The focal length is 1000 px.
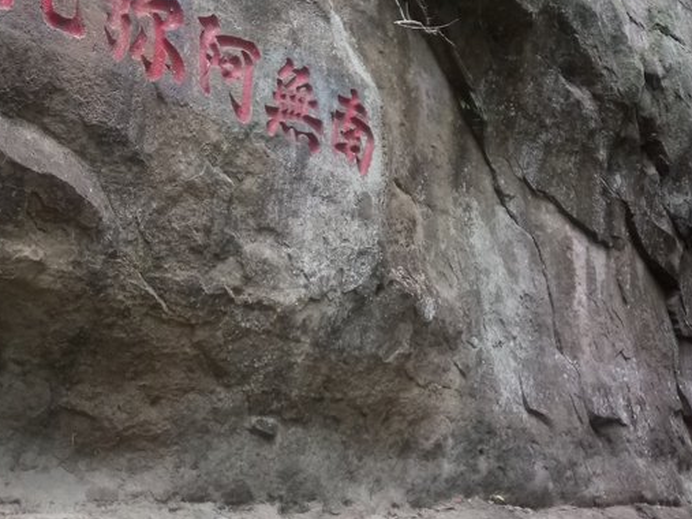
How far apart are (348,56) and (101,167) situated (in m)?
1.88

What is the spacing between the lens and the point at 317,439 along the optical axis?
212 inches

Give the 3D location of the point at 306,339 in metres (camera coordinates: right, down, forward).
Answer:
(-0.20, 0.42, 5.26)

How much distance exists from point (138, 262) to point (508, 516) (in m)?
3.03

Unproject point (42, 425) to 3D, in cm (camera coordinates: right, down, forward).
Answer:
(-129, 71, 441)

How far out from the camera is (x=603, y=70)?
26.0 feet

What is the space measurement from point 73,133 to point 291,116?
1295 mm

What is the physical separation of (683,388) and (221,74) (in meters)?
6.00

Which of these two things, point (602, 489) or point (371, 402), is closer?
point (371, 402)

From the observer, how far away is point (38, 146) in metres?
4.25

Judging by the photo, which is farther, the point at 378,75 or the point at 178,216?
the point at 378,75

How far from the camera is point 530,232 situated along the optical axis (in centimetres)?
737

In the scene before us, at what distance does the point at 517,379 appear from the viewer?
267 inches

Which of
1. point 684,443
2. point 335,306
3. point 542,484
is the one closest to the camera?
point 335,306

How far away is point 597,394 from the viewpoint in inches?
298

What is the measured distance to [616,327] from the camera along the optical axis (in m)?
8.17

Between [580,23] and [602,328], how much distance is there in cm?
241

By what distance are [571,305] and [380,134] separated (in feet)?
8.26

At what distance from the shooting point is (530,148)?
7471 mm

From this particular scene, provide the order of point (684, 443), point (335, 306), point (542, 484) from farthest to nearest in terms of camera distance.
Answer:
point (684, 443), point (542, 484), point (335, 306)

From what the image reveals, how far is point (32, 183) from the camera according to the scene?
4.19 metres

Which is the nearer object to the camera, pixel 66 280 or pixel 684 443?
pixel 66 280

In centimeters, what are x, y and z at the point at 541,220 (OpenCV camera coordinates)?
(149, -30, 753)
